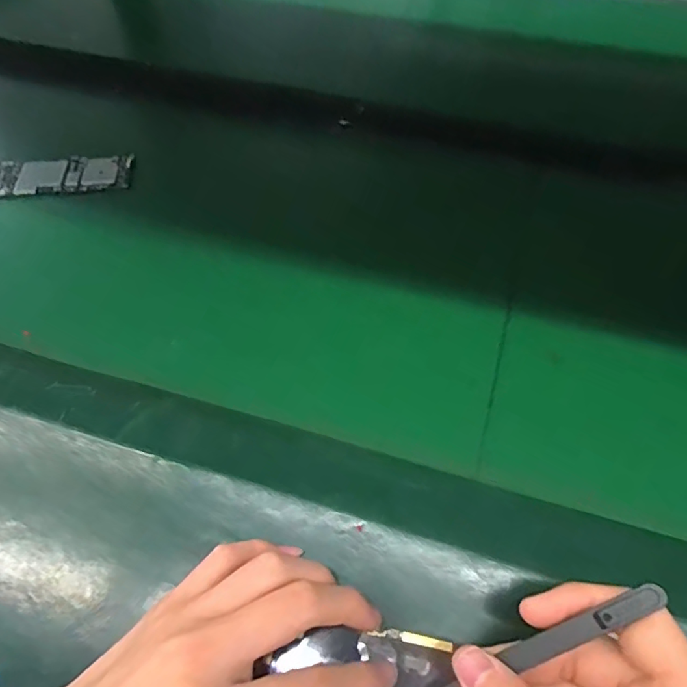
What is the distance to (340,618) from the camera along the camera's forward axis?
220 millimetres

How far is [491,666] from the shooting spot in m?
0.200

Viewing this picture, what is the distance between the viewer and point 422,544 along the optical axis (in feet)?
0.858

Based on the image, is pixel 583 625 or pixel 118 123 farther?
pixel 118 123

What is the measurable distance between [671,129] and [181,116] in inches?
30.27

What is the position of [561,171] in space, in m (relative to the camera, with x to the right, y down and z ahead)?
(0.382, -0.298, 0.929)

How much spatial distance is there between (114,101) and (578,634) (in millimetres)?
722

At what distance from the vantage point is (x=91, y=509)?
0.281 meters

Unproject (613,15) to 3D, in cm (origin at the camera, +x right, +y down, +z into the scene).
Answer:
(41.5, -50.2, 83.1)

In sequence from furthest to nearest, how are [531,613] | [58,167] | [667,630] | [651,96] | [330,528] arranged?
[651,96], [58,167], [330,528], [531,613], [667,630]

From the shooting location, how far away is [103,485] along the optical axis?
0.286m

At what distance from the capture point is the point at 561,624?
0.203m

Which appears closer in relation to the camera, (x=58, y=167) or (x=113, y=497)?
(x=113, y=497)

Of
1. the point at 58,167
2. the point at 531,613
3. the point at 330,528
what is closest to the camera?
the point at 531,613

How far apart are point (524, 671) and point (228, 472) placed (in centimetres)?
17.3

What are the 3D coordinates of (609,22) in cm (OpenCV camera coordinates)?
(41.3, -49.6, 83.9)

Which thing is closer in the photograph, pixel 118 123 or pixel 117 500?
pixel 117 500

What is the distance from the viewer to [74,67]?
60.6 centimetres

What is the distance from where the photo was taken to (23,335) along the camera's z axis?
0.539 m

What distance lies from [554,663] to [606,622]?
33mm

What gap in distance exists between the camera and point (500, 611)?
246mm

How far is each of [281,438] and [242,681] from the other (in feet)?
0.424

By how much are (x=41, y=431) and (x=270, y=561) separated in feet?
0.578
